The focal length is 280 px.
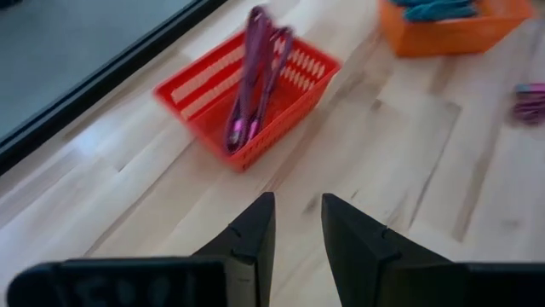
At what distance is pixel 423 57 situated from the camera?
355 millimetres

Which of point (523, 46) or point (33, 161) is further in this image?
point (523, 46)

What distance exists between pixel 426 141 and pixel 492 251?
0.117m

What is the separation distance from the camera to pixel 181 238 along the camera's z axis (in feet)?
0.802

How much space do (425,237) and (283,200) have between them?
0.130 metres

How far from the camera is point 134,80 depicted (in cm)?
34.4

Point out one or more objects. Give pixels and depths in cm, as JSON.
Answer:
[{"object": "red basket", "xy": [255, 94], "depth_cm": 28.0}]

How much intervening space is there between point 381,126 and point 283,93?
0.118 m

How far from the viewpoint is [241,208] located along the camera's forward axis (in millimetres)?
258

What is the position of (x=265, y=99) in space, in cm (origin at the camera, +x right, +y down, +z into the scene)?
(-1.0, -5.7, 27.5)

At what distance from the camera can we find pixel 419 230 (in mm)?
245

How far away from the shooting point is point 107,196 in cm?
26.5

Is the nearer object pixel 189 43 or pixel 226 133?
pixel 226 133

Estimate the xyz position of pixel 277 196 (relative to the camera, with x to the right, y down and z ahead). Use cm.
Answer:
(0.2, 3.8, 26.4)

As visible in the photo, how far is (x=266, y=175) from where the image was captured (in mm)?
275

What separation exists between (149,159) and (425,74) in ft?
1.110

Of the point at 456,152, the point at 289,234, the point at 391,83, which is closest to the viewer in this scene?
the point at 289,234

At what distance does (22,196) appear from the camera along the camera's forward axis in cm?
26.6
